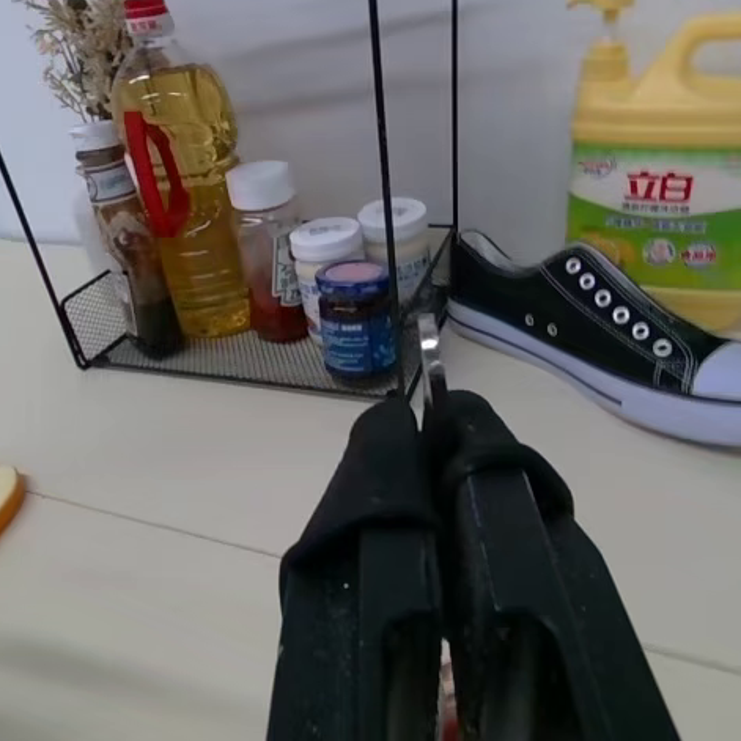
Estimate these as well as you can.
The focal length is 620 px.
> Report the longest visible dimension of the handle @ <165, 221>.
[1] 0.093 metres
[2] 0.190 metres
[3] 0.022 metres
[4] 0.045 metres
1
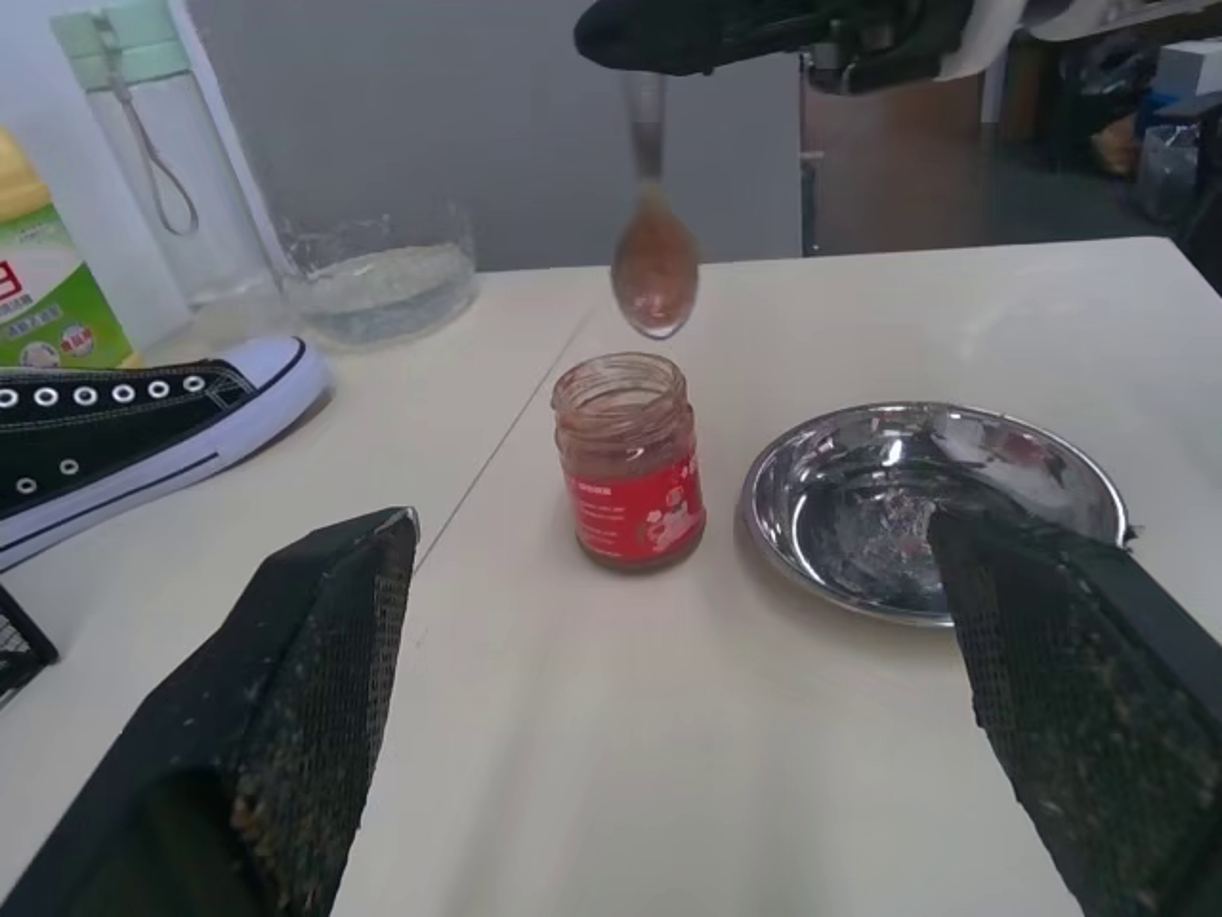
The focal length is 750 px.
> Report the longest visible dimension of the jam jar @ <625, 421>.
[1] 0.057 metres
[2] 0.088 metres
2
